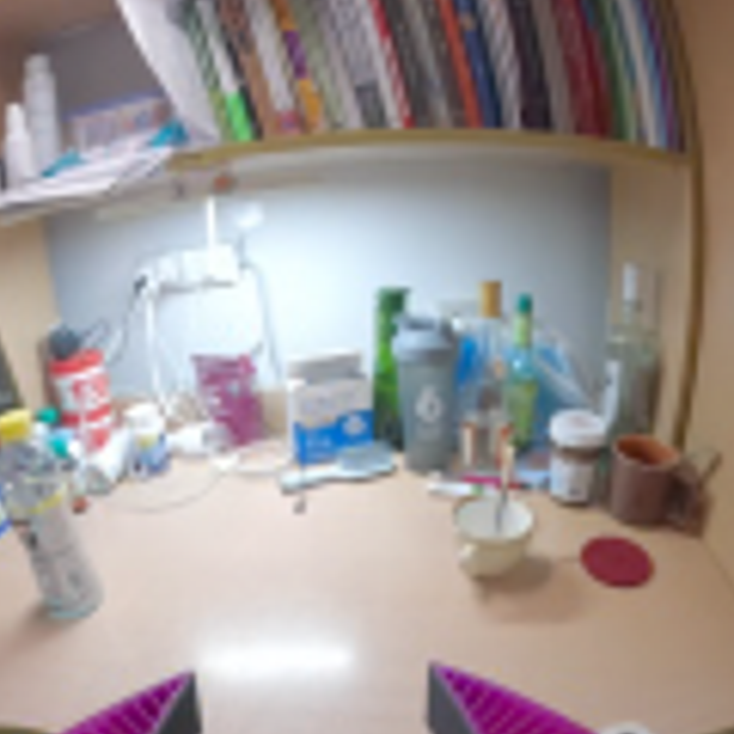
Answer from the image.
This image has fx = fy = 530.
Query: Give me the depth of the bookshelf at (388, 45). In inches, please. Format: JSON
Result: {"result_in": 22.1}
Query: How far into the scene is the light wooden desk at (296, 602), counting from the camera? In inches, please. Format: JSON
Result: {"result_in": 20.6}
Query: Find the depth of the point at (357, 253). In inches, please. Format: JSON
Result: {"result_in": 38.5}
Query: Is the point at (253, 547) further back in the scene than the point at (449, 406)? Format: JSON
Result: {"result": false}
